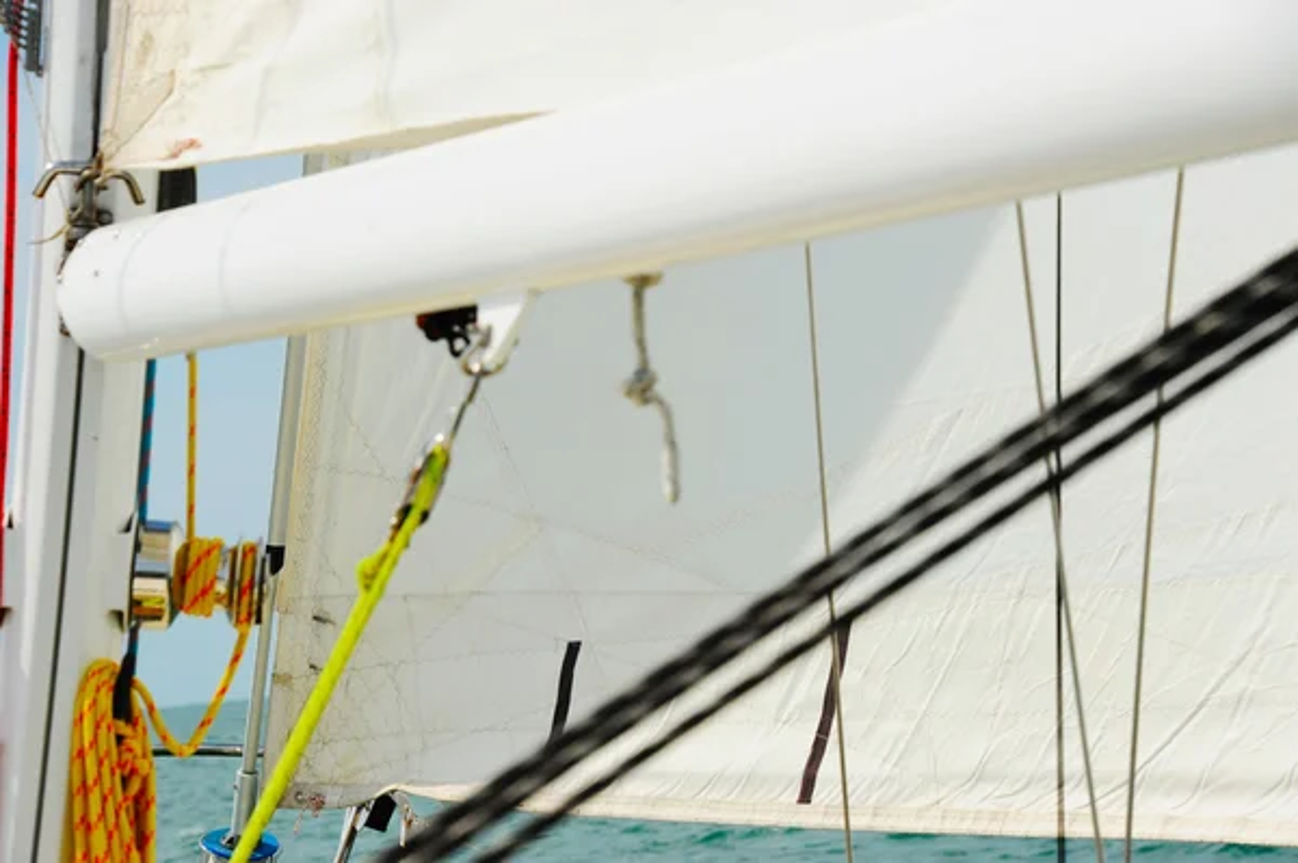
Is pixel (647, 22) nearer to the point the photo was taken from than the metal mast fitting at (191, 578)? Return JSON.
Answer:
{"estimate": true}
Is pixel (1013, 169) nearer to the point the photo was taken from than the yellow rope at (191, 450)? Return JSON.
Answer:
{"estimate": true}
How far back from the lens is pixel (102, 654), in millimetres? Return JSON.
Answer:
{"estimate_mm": 2908}
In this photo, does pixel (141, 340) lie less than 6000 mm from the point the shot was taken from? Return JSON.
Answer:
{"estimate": true}
